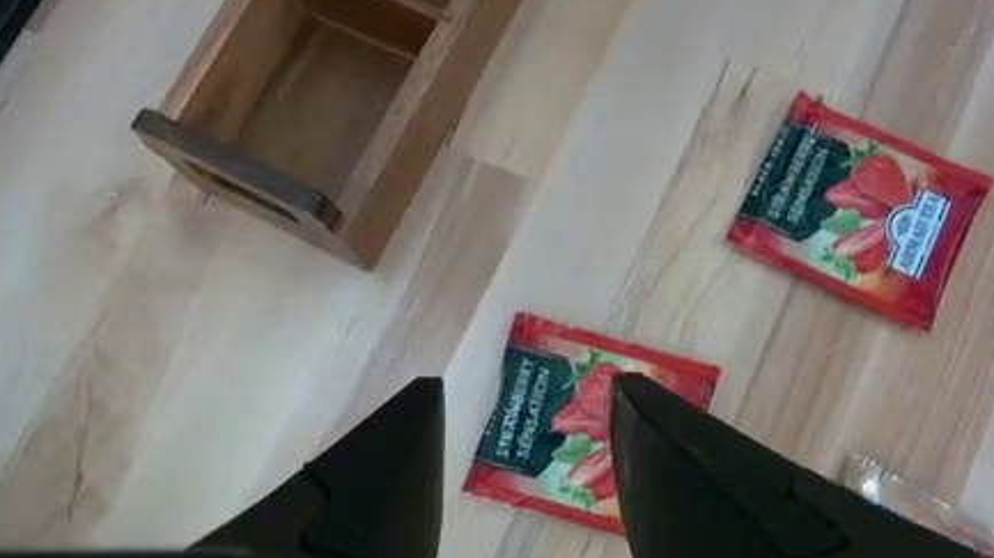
<question>sideways + vertical offset from gripper axis to the red sachet @ (x=577, y=421)
Report lengths in metres.</question>
<answer>Jog 0.029 m right and 0.077 m down.</answer>
<question>Along the direction of approach, how far does the red sachet @ (x=577, y=421) lie ahead of the tips, in metres?</question>
<answer>Something like 0.129 m.</answer>
